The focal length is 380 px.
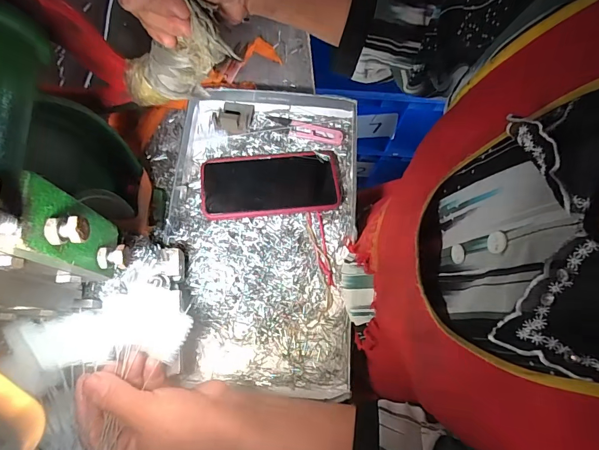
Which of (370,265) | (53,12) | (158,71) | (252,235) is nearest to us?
(53,12)

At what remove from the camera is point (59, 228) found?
195 mm

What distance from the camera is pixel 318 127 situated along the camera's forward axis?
49.3 centimetres

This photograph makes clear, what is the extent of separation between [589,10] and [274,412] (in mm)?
329

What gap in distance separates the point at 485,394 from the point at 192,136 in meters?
0.417

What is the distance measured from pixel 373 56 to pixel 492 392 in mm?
287

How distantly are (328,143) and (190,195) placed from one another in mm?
186

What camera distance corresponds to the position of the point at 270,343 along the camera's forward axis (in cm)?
40.9

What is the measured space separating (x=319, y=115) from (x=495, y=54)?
0.264 m

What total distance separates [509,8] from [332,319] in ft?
1.054

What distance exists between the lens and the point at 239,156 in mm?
472

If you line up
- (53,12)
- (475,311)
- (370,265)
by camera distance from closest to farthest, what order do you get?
(475,311)
(53,12)
(370,265)

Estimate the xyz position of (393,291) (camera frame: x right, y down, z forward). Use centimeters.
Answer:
(8.1, 5.7, 32.3)

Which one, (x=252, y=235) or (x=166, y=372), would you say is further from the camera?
(x=252, y=235)

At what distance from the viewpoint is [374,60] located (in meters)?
0.354

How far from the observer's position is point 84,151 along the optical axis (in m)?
0.369

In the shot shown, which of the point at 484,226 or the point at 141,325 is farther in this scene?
the point at 141,325

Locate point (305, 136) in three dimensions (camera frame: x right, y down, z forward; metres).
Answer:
(0.008, -0.114, 0.487)

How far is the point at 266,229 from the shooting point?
1.458 ft

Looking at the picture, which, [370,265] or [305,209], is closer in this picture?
[370,265]

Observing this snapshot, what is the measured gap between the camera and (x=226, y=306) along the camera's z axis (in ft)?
1.365

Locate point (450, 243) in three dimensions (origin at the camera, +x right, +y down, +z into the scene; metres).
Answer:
(0.104, 0.013, 0.260)

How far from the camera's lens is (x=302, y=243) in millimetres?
446
